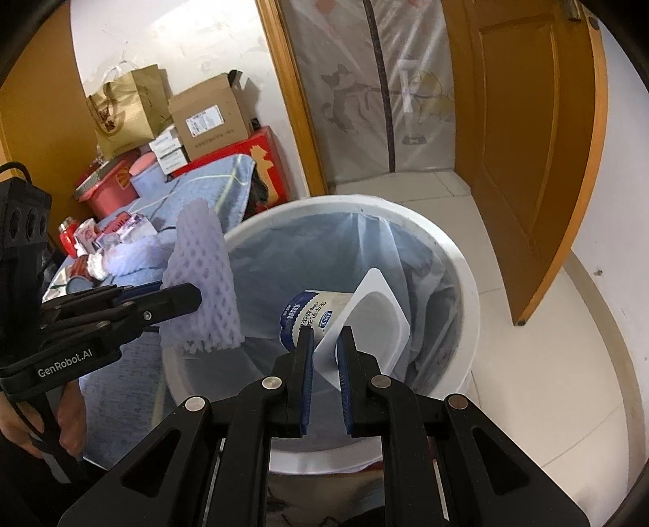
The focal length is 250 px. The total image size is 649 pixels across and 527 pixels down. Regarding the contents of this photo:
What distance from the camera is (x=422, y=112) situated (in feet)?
3.421

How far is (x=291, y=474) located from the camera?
95 millimetres

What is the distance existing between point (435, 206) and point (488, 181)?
31.1 cm

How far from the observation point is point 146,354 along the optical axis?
0.168 metres

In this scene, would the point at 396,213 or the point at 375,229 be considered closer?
the point at 396,213

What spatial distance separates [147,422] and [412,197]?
1277 millimetres

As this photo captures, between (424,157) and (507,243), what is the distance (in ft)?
2.612

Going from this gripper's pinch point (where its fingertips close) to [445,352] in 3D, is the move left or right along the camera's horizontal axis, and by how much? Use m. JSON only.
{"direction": "right", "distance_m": 0.084}

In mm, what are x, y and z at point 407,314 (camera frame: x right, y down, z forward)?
(89, 44, 248)

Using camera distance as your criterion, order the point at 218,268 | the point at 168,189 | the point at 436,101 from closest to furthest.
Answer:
the point at 218,268 → the point at 168,189 → the point at 436,101

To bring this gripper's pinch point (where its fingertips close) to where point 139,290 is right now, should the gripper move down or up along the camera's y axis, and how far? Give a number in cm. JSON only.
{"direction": "up", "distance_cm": 2.5}

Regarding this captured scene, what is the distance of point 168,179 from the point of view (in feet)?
2.708

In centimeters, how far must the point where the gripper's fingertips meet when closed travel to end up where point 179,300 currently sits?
8.9

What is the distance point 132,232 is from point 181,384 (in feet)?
0.819

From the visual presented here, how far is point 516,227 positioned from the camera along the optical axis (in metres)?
0.599

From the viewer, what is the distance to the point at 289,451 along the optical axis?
4.09 inches

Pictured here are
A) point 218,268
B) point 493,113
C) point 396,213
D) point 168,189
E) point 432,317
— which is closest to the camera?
point 218,268

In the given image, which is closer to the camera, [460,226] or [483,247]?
[483,247]

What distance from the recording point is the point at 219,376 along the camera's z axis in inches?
7.55

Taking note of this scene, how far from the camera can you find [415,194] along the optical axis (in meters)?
1.163

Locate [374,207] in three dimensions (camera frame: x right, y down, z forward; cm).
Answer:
(5.1, -6.4, 23.7)

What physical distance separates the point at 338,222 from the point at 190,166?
2.671ft

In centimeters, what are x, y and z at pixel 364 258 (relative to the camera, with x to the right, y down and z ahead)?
(4.5, -1.6, 26.5)

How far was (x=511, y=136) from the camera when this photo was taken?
0.528 m

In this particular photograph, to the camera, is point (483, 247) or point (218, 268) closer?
point (218, 268)

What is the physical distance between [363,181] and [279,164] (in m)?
0.588

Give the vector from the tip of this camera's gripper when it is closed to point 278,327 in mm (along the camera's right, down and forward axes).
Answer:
(-55, 31, 169)
